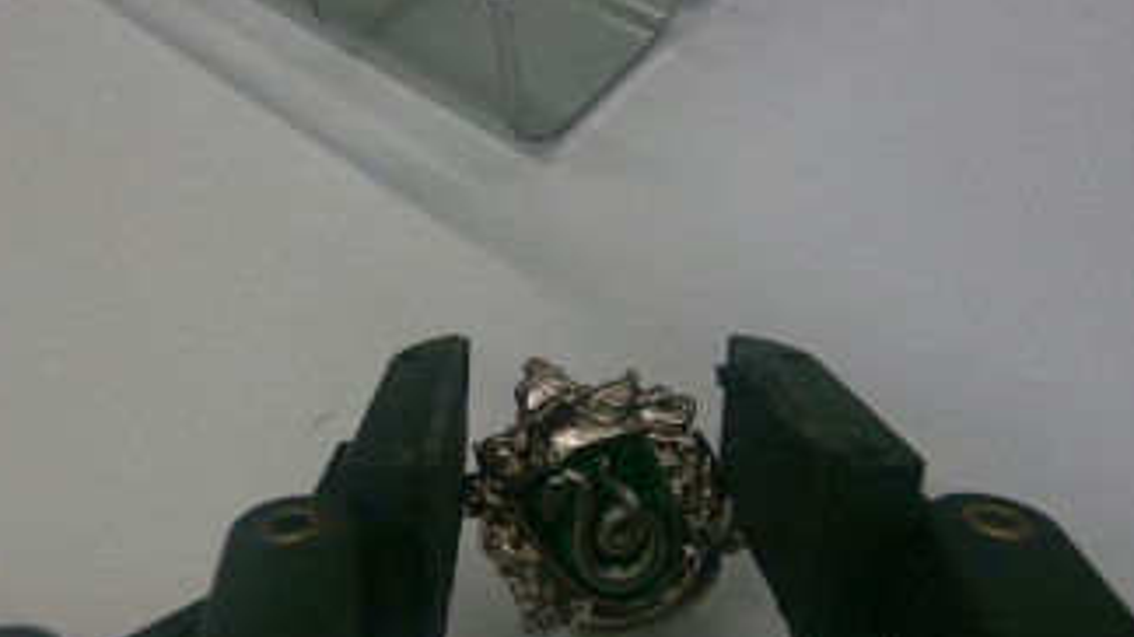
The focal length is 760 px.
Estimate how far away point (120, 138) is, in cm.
18.3
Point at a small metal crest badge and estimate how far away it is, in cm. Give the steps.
Position in the image: (596, 502)
Opposite edges: (481, 531), (708, 450)
Span in pixels = sqrt((708 - 481)^2 + (531 - 450)^2) = 241 px
Real span ≈ 2.9 cm
Depth = focal length * real span / span in pixels = 760 * 2.9 / 241 = 9.1 cm
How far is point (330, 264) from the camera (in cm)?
15.9
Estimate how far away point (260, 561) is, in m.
0.062
